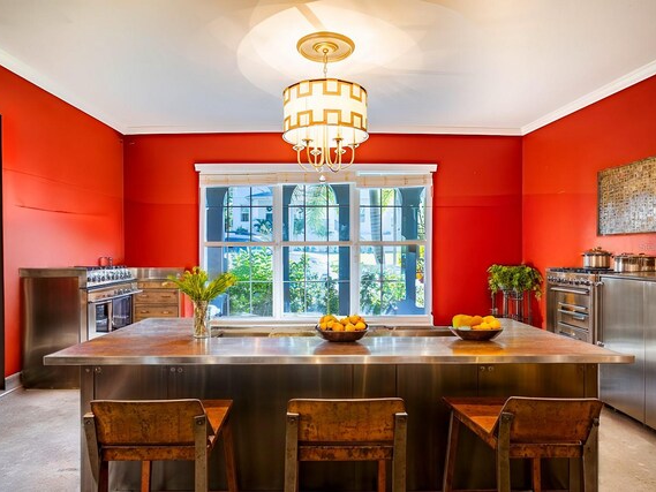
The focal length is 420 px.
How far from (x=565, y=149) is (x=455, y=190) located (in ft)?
4.25

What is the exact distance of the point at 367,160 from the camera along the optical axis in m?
5.44

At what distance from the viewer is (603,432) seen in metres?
3.14

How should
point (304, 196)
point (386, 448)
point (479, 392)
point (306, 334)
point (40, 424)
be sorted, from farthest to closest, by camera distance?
1. point (304, 196)
2. point (40, 424)
3. point (306, 334)
4. point (479, 392)
5. point (386, 448)

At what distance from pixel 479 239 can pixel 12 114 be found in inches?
206

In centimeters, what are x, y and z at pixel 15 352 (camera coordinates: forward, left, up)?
(366, 280, -95)

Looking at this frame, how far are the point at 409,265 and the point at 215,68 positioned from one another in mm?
3400

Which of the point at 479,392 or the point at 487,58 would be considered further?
the point at 487,58

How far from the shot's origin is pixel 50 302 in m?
3.73

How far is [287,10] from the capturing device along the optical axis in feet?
8.80

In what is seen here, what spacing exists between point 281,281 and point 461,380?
141 inches

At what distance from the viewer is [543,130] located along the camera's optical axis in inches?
202

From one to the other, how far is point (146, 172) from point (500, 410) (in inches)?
199

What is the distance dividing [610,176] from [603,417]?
2200 millimetres

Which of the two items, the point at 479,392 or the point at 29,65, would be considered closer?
the point at 479,392

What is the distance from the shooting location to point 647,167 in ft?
12.0

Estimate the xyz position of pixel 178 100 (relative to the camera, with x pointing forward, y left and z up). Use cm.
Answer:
(435, 158, 153)

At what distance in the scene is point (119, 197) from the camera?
5302mm

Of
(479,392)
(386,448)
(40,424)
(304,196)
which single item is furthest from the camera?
(304,196)

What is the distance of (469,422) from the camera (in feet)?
5.95

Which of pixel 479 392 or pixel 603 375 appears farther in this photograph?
pixel 603 375

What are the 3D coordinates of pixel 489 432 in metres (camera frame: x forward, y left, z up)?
(1.67, -0.64, -0.74)

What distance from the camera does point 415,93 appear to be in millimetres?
4199
